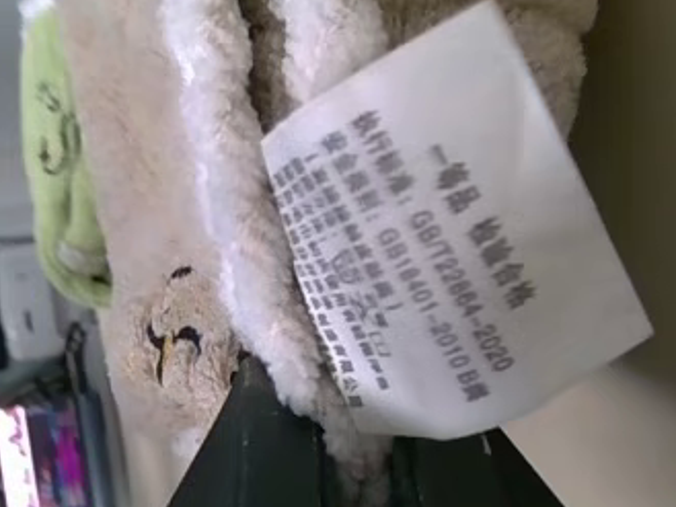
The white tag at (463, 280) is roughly 2.4 cm across.
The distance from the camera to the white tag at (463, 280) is 6.2 cm.
